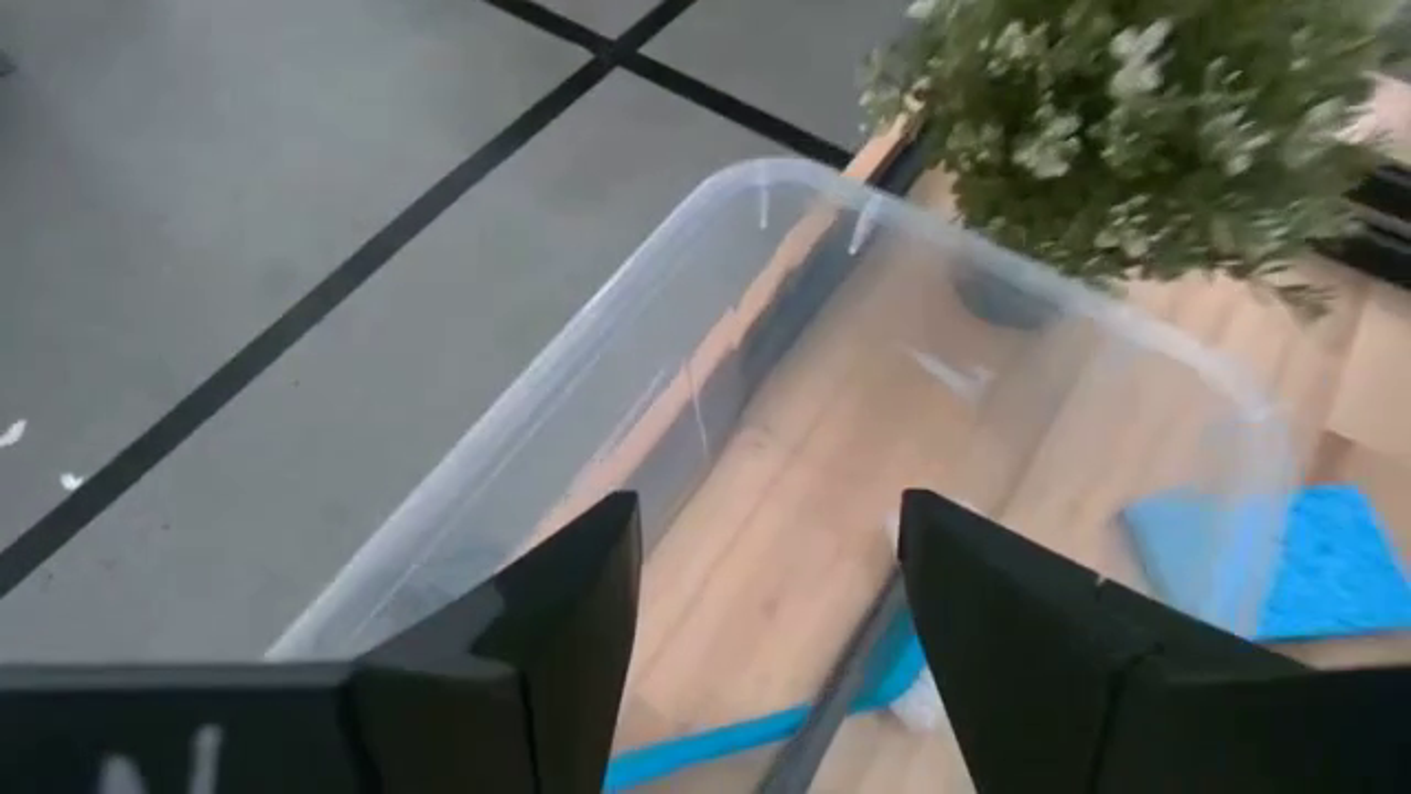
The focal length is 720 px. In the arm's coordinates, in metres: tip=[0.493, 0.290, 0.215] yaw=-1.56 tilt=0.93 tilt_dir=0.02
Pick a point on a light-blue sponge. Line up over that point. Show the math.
Light-blue sponge: at (1339, 594)
Going straight down, the gripper lands at: (745, 737)
Offset right in the image ≈ 0.259 m
Offset up in the image ≈ 0.054 m
Image right, in the arm's axes = (cos(yaw), sin(yaw)) = (cos(-1.56), sin(-1.56)) = (0.011, -1.000)
Image up, in the arm's axes = (-sin(yaw), cos(yaw)) = (1.000, 0.011)
Move = offset right × image right + offset up × image up = 0.259 × (0.011, -1.000) + 0.054 × (1.000, 0.011) = (0.057, -0.258) m
Goal = tip + move = (0.493, 0.290) + (0.057, -0.258) = (0.550, 0.032) m
Distance to move = √(0.057² + (-0.258)²) = 0.264 m
Lined up already (within 0.02 m)? 0.264 ≥ 0.02, so no
